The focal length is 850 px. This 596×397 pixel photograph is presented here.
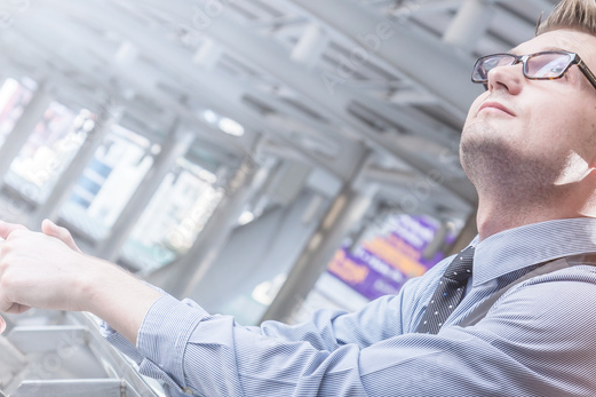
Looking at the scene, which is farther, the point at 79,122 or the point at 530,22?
the point at 79,122

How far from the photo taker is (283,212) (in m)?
21.5

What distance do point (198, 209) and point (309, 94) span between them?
17281mm

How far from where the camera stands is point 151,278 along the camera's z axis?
2056cm

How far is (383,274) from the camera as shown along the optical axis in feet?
70.0

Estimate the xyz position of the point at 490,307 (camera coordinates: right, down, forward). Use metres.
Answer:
(0.27, 0.15, 1.18)

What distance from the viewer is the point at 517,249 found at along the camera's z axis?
51.4 inches

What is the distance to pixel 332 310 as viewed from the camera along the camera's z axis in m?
1.76

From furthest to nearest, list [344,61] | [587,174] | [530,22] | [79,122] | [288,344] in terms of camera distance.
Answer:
[79,122] > [344,61] > [530,22] > [587,174] > [288,344]

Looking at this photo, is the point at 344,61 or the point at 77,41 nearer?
the point at 344,61

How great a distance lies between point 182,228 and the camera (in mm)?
28761

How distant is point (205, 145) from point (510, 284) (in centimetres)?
2490

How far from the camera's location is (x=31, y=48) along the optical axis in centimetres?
1918

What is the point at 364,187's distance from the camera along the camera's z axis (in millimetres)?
15122

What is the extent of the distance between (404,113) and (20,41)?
35.2 feet

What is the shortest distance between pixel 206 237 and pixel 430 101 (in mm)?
8242

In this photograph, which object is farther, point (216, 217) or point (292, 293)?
point (216, 217)

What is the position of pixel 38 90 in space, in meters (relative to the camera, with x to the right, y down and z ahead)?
(-6.08, -2.52, 19.97)

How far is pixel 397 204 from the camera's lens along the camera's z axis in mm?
18707

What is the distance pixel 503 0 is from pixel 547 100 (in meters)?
5.37

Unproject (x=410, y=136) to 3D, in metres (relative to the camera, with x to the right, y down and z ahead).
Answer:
(1.69, -0.93, 12.80)

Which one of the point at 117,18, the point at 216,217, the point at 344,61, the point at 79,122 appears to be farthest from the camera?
the point at 79,122

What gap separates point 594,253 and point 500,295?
163 millimetres
